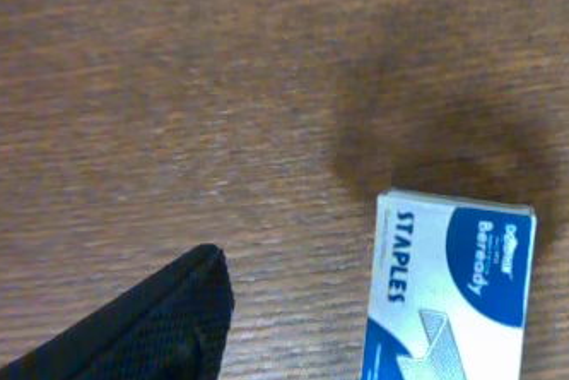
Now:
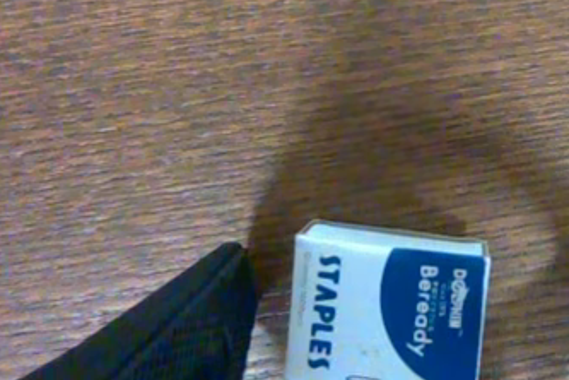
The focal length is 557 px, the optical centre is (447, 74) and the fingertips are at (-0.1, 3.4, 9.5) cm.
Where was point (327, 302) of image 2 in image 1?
[403, 249]
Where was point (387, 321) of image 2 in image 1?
[451, 266]
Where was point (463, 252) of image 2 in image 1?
[514, 212]
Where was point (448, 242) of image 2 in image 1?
[502, 205]
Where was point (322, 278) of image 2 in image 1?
[399, 229]
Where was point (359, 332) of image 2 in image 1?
[429, 274]
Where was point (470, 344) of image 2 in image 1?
[519, 286]
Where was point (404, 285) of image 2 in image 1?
[465, 236]
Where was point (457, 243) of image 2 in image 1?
[509, 206]
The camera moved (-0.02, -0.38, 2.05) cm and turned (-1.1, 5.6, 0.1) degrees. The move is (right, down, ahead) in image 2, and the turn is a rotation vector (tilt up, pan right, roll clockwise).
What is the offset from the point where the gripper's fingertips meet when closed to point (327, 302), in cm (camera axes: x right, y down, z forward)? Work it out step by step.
In image 1: (403, 249)
Lens distortion: small
Without the rotation = (403, 249) rotated by (1.1, -5.6, -0.1) degrees = (348, 240)
Disparity in y = 240 - 302 = -62 px
Pixels from centre = 240 - 74 = 166 px
Depth = (focal length · move down - pixels from centre · move ahead) / disparity = (557 · (-0.38) - 166 · 2.05) / (-62) = (-211.66 - 340.3) / (-62) = -551.96 / (-62) = 8.9 cm
Right of the camera = (x - centre x) · depth / focal length = (327 - 447) · 8.9 / 557 = -1.9 cm
Down from the camera = (y - centre y) · depth / focal length = (302 - 74) · 8.9 / 557 = 3.6 cm
From the fingertips = (right, down, depth) - fingertips = (-1.9, 3.6, 8.9) - (-0.1, 3.4, 9.5) = (-1.8, 0.2, -0.6) cm
Between the fingers? yes
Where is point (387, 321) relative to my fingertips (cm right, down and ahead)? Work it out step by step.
In image 1: (451, 266)
Lens distortion: small
Without the rotation = (451, 266) rotated by (1.1, -5.6, -0.1) degrees = (397, 255)
Disparity in y = 255 - 321 = -66 px
Pixels from centre = 255 - 74 = 181 px
Depth = (focal length · move down - pixels from centre · move ahead) / disparity = (557 · (-0.38) - 181 · 2.05) / (-66) = (-211.66 - 371.05) / (-66) = -582.71 / (-66) = 8.8 cm
Right of the camera = (x - centre x) · depth / focal length = (387 - 447) · 8.8 / 557 = -0.9 cm
Down from the camera = (y - centre y) · depth / focal length = (321 - 74) · 8.8 / 557 = 3.9 cm
From the fingertips = (right, down, depth) - fingertips = (-0.9, 3.9, 8.8) - (-0.1, 3.4, 9.5) = (-0.8, 0.5, -0.7) cm
Between the fingers? yes
